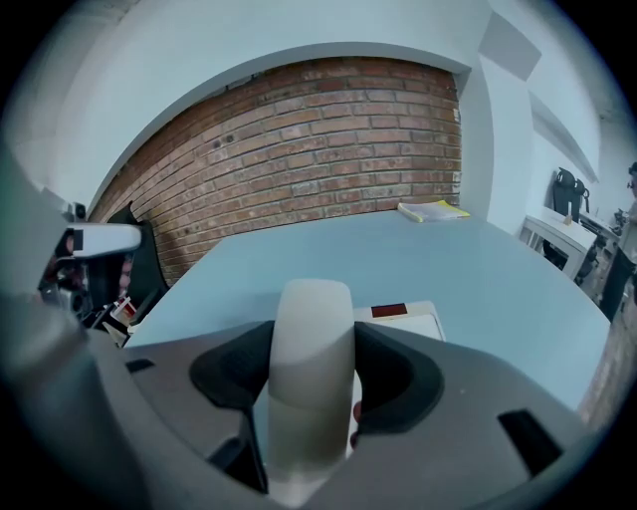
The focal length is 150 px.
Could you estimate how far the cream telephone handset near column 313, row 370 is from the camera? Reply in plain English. The cream telephone handset near column 313, row 370 sits 7.1 cm from the camera.
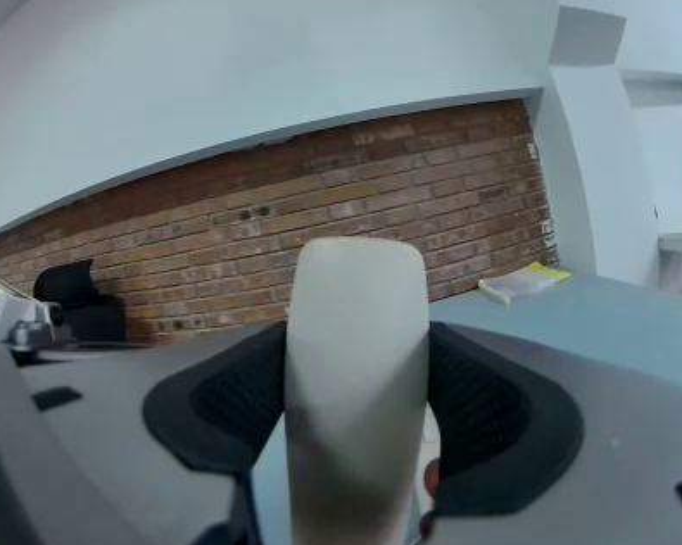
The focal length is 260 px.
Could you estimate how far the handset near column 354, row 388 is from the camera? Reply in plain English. The handset near column 354, row 388 sits 9.0 cm from the camera.
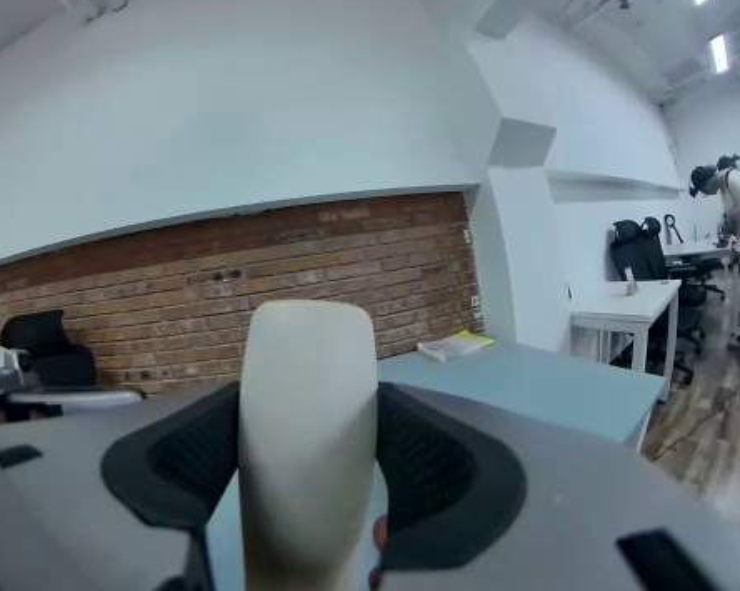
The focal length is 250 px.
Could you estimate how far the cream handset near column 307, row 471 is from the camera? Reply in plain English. The cream handset near column 307, row 471 sits 8.1 cm from the camera.
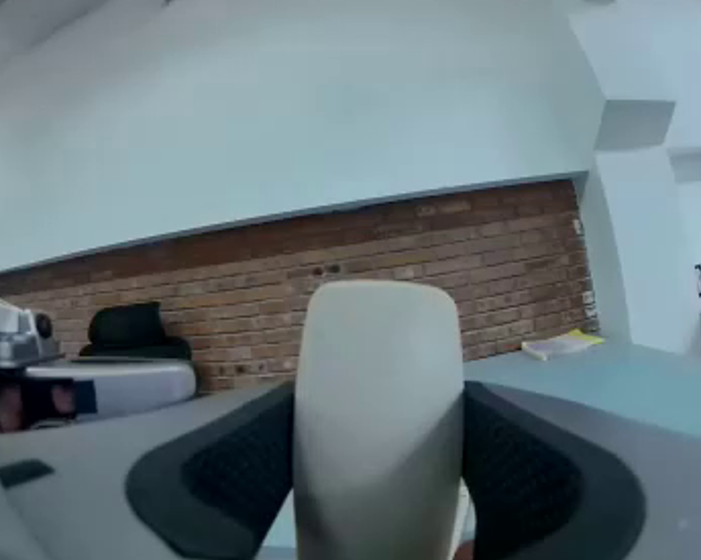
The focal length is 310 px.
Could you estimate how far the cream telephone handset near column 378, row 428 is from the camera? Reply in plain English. The cream telephone handset near column 378, row 428 sits 8.7 cm from the camera.
